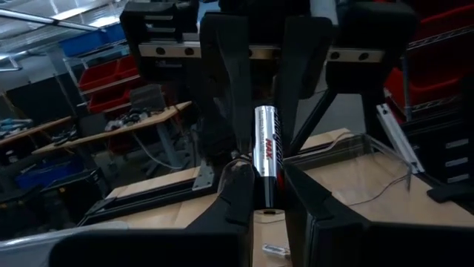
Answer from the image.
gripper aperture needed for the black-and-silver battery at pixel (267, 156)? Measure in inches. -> About 0.5 in, judging by the image.
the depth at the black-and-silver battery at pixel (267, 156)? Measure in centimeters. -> Its depth is about 10.5 cm.
